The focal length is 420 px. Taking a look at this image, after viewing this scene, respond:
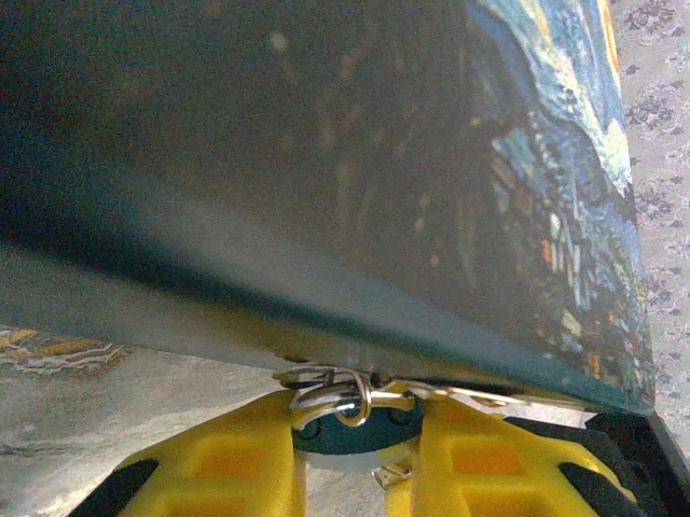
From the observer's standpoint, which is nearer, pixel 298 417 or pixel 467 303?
pixel 467 303

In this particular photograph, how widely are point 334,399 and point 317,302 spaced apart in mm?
42

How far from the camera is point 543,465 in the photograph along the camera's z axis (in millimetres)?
61

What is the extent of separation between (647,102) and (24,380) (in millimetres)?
670

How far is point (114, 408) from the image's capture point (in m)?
0.100

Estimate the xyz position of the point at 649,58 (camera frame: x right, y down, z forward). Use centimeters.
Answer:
(37.5, -25.1, 52.4)

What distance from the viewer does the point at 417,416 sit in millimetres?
80

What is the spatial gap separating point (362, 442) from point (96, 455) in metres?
0.065

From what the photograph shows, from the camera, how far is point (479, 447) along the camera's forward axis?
70mm

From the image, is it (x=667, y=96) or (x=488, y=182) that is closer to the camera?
(x=488, y=182)

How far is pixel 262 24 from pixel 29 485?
104mm

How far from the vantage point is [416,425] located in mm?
79

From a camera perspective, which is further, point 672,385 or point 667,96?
point 672,385

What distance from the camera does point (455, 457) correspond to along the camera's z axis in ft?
0.218

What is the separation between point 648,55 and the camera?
20.63 inches

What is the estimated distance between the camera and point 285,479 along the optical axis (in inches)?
2.50

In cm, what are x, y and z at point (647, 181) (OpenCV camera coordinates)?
(38.8, -10.2, 54.6)
